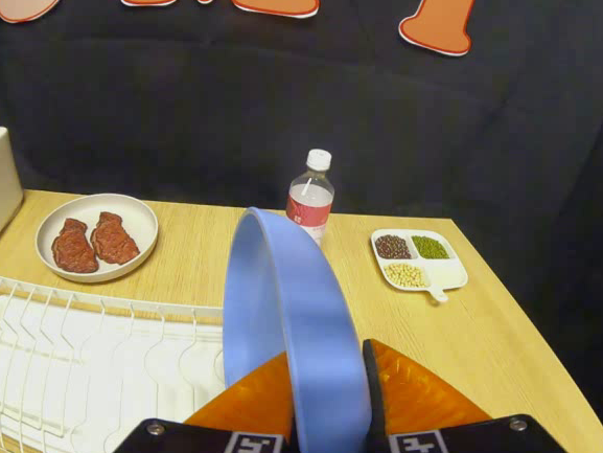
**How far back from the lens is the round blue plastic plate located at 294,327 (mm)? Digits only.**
101

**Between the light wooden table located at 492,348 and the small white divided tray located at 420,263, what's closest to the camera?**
light wooden table

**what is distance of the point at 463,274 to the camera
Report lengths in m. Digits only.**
0.49

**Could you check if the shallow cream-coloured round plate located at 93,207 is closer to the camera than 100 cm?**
Yes

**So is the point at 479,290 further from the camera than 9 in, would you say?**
Yes

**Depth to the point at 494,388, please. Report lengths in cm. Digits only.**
32

